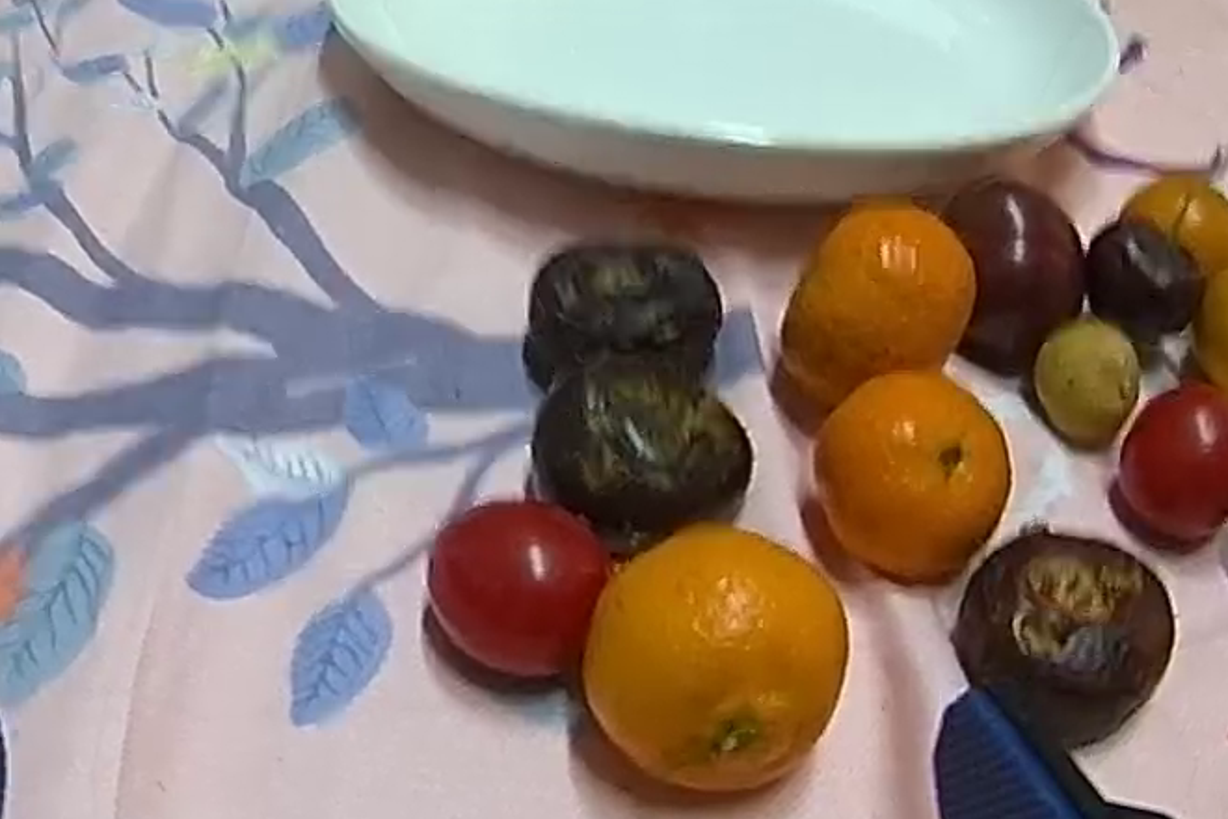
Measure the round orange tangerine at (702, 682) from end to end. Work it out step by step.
True size ≈ 4.1 cm
Opposite edges: (651, 785), (773, 541)
Size in the image = √((773 − 651)² + (785 − 541)²) = 273 px
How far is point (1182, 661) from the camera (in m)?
0.18
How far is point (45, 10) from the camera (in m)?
0.42
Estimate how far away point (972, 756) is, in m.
0.10
